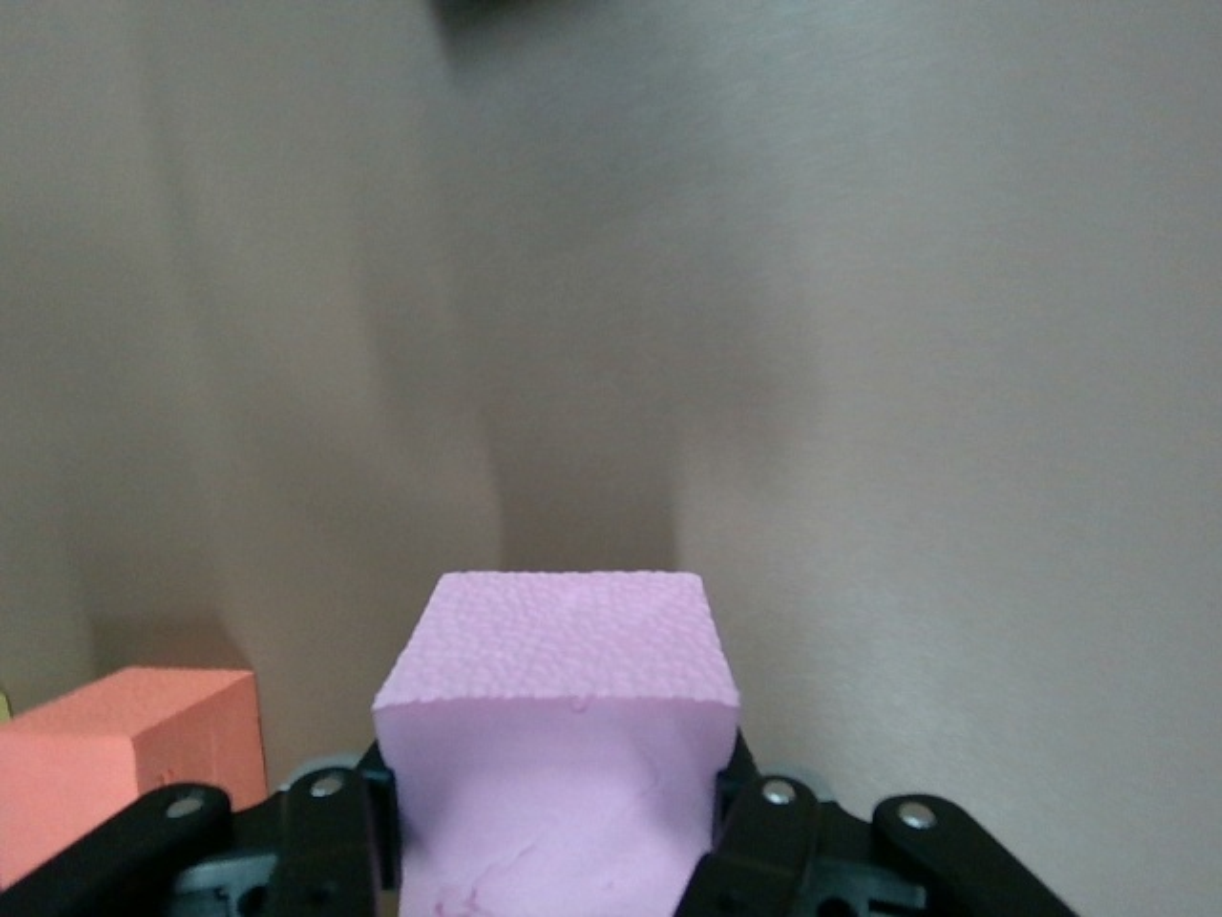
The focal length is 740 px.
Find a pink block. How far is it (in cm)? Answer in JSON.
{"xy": [558, 707], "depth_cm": 11.8}
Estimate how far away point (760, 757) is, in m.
0.250
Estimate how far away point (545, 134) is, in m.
0.242
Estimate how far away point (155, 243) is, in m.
0.275
